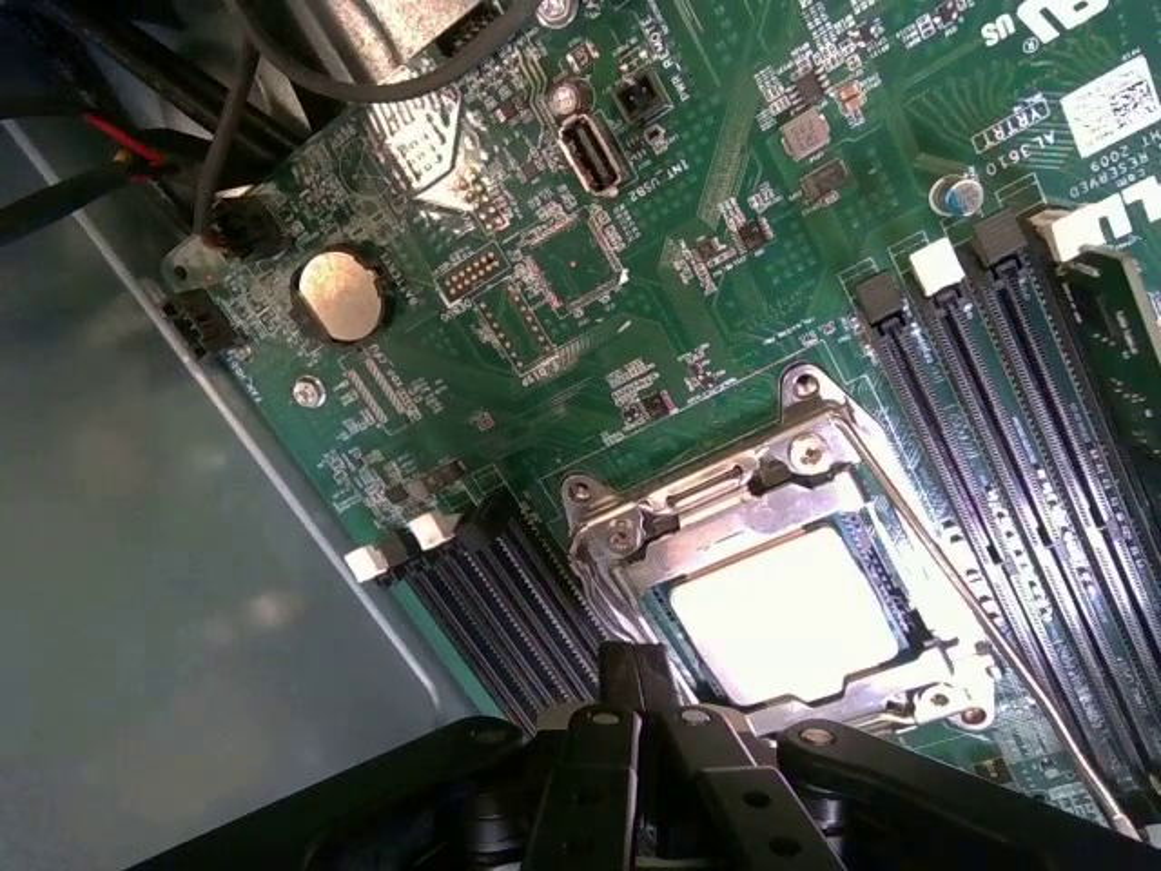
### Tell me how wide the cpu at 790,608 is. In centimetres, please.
4.2 cm

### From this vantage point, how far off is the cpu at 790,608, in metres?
0.163 m

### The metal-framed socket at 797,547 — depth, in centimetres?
15.7 cm

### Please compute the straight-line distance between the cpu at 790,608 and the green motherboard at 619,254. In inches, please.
3.5 in

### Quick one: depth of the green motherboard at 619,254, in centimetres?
14.9 cm

